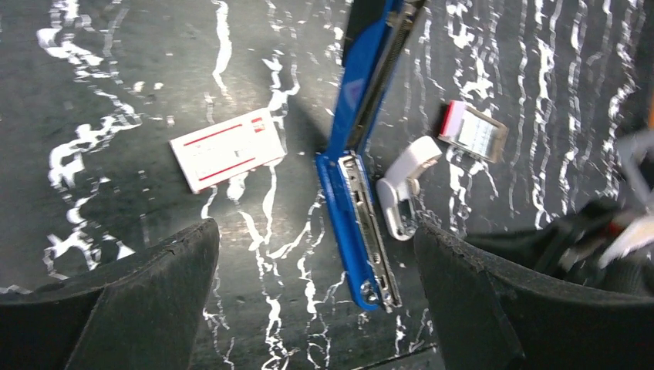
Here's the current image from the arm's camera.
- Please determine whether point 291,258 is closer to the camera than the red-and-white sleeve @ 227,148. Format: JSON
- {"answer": false}
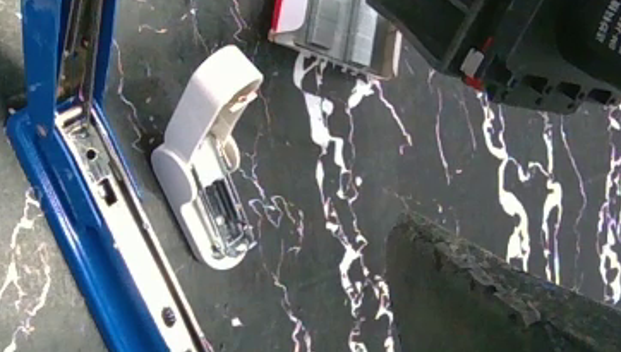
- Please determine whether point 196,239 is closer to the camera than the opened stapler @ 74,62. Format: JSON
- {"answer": false}
